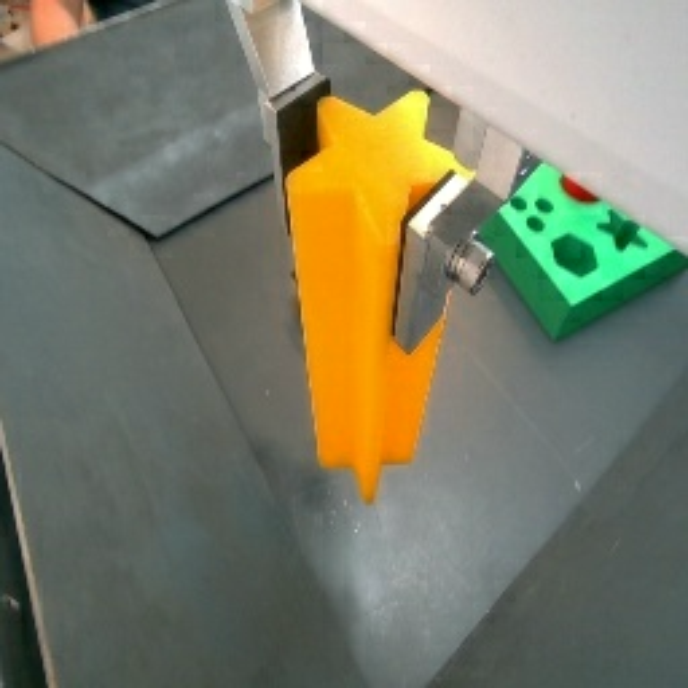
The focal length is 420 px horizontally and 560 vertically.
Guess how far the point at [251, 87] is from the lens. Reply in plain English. Roughly 60.7 cm.
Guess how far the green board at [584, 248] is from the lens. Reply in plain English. Roughly 49.2 cm.
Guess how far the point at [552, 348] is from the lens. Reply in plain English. Roughly 48.1 cm.
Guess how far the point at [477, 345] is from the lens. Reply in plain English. Roughly 48.5 cm.
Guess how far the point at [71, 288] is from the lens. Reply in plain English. Roughly 40.2 cm.
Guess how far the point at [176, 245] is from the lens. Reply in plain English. Roughly 56.4 cm.
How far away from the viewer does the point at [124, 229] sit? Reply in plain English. Its depth is about 54.1 cm.
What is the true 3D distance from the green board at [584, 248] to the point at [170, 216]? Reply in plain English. The distance is about 52.7 cm.
